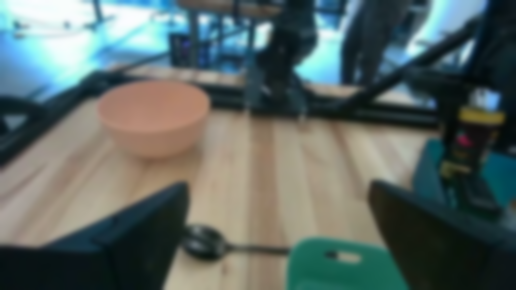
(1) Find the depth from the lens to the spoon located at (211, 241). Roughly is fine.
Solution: 26 cm
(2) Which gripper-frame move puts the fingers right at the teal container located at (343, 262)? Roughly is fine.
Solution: right: 7 cm, down: 12 cm and forward: 9 cm
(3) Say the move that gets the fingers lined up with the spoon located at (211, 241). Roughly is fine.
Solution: left: 6 cm and down: 12 cm
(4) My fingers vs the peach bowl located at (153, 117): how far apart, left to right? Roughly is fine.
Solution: left: 18 cm
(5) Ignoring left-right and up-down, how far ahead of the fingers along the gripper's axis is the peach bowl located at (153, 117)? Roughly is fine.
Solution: 31 cm
